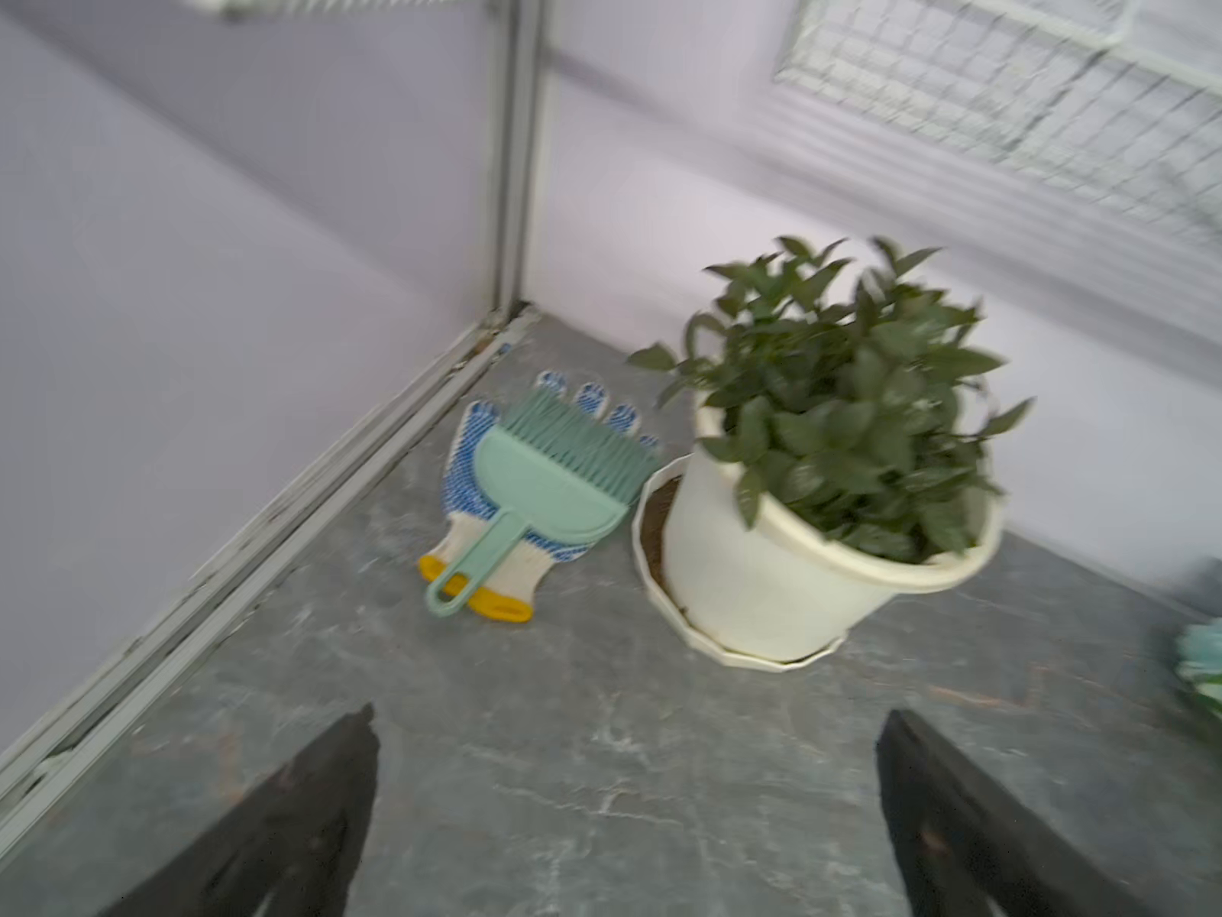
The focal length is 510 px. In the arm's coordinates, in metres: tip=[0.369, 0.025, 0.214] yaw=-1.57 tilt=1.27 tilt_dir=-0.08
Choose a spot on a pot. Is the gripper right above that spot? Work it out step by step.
Pot: pixel (772, 571)
Going straight down, the gripper lands at: (506, 900)
Error right in the picture ≈ 0.105 m
Error up in the picture ≈ 0.110 m
Picture right, in the arm's axes = (cos(yaw), sin(yaw)) = (cos(-1.57), sin(-1.57)) = (0.001, -1.000)
Picture up, in the arm's axes = (-sin(yaw), cos(yaw)) = (1.000, 0.001)
Move = error right · picture right + error up · picture up = 0.105 · (0.001, -1.000) + 0.110 · (1.000, 0.001) = (0.110, -0.105) m
Target = tip + move = (0.369, 0.025) + (0.110, -0.105) = (0.479, -0.080) m
Distance to move = √(0.110² + (-0.105)²) = 0.152 m
Lined up (within 0.02 m)? 0.152 ≥ 0.02, so no
